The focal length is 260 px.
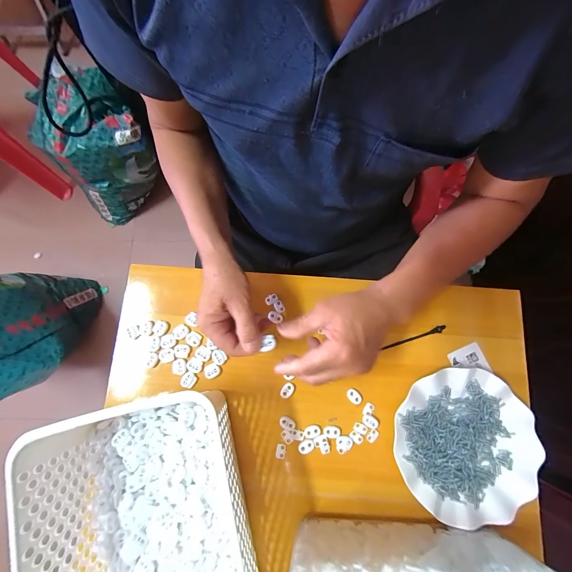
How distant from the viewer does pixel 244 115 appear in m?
0.235

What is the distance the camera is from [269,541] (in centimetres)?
34.4

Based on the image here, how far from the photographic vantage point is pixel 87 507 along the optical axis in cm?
31.5

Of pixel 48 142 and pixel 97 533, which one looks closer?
pixel 97 533

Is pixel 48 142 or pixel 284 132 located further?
pixel 48 142

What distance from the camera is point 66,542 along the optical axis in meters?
0.285

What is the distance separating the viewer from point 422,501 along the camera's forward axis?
331 millimetres

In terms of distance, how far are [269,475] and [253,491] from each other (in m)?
0.029

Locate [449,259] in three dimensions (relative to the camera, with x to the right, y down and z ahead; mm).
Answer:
(192, -31, 312)

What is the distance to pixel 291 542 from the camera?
34.1 cm

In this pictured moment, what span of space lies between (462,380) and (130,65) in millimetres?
531

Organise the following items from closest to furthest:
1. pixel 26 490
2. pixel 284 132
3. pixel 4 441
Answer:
pixel 284 132, pixel 26 490, pixel 4 441

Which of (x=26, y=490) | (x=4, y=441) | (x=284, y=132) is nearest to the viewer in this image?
(x=284, y=132)

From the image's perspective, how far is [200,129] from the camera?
356 millimetres

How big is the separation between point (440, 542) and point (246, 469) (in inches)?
9.83

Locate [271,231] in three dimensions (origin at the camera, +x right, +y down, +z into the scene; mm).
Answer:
(-23, -85, 412)

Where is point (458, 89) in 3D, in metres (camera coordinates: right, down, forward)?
(0.120, -0.137, 0.184)

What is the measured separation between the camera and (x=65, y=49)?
1.115 metres

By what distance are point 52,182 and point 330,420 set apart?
1174 millimetres

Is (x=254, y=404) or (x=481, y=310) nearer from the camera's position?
(x=254, y=404)

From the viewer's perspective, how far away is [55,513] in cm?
28.2

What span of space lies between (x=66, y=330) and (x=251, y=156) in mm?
770

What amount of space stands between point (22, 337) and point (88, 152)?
0.487 meters
